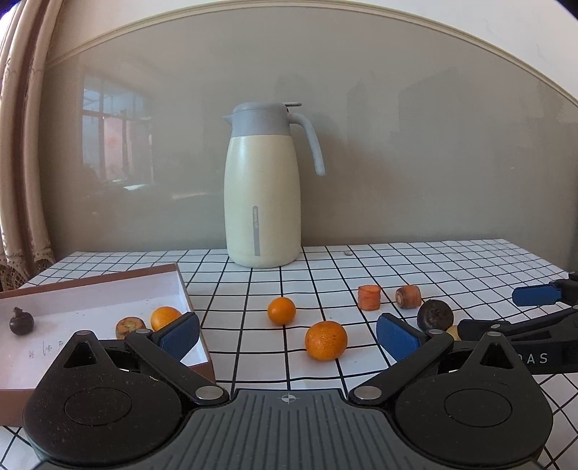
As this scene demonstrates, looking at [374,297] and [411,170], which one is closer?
[374,297]

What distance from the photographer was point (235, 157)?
1.345 feet

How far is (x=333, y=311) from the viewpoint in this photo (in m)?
0.326

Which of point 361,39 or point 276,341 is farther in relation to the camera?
point 361,39

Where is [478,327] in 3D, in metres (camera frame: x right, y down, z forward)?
(0.156, 0.064, 0.176)

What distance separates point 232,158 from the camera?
41.3cm

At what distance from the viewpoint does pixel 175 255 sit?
0.519 meters

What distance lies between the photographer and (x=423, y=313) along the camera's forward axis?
0.263 m

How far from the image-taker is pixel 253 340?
272 millimetres

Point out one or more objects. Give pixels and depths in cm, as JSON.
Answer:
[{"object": "tall cream thermos jug", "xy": [261, 202], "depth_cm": 41.4}]

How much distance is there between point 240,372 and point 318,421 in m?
0.195

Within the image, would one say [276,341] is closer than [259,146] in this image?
Yes

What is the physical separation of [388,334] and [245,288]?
0.939 feet

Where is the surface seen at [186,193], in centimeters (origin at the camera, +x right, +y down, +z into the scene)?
(-21.8, -11.9, 53.8)

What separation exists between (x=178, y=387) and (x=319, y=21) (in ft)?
2.175

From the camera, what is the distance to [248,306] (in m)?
0.338

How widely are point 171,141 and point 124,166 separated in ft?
0.424

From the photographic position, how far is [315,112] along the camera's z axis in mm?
502
